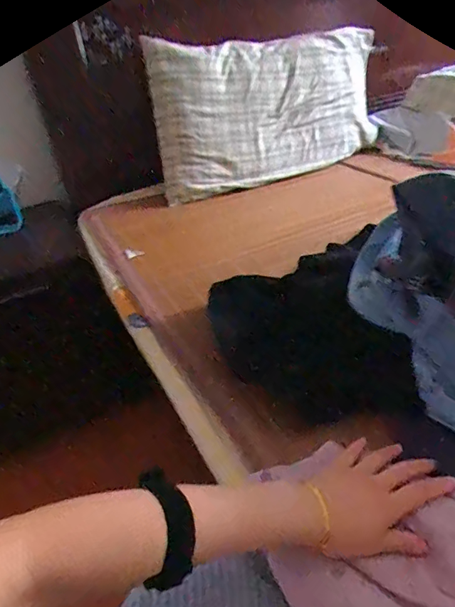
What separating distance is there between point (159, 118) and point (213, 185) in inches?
8.13

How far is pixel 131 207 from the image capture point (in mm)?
1156

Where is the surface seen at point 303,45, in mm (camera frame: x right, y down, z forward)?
(206, -702, 1225)

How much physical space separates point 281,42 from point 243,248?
0.642 meters

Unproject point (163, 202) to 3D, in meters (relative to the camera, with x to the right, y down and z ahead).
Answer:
(-0.162, -0.254, 1.138)

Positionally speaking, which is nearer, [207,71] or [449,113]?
[207,71]

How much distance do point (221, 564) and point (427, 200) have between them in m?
0.440

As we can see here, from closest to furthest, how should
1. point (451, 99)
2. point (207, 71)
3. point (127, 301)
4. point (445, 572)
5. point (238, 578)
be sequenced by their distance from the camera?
point (445, 572) < point (238, 578) < point (127, 301) < point (207, 71) < point (451, 99)

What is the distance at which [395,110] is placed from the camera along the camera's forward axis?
1.433 m

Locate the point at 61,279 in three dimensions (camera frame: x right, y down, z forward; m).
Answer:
(-0.423, -0.061, 1.145)

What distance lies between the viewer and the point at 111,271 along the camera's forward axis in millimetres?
865

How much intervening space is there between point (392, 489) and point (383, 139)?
1.207 meters

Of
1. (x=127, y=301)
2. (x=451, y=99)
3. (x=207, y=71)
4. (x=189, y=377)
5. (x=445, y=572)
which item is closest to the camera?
(x=445, y=572)

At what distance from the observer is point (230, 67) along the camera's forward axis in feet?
3.858

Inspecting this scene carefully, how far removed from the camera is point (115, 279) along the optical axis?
0.856 metres

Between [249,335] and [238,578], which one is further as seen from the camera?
[249,335]

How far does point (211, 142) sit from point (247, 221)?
252mm

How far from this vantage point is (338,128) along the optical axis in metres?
1.298

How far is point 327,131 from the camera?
1.281 m

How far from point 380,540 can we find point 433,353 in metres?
0.222

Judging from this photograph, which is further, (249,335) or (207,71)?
(207,71)

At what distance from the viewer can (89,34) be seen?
41.10 inches

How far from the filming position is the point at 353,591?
377 mm
